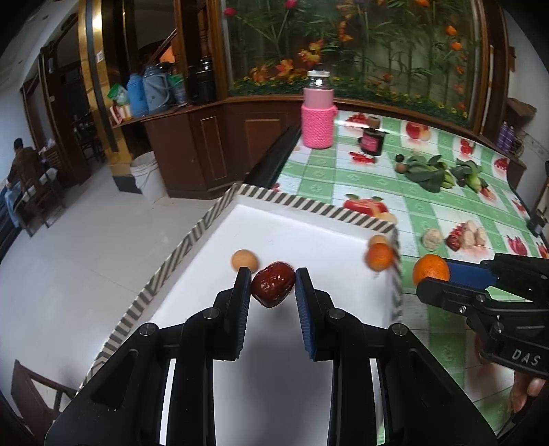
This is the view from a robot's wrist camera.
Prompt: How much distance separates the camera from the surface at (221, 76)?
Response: 108.2 centimeters

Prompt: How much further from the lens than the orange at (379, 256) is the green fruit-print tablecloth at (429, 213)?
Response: 8.6 centimeters

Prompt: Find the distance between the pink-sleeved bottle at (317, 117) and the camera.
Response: 41.5 centimeters

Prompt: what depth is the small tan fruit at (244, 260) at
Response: 21.0 centimeters

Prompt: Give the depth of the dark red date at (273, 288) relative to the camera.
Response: 11.1 centimeters

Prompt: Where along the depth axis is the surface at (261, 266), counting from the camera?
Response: 23.2 centimeters

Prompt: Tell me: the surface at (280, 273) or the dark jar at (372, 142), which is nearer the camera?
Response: The surface at (280, 273)

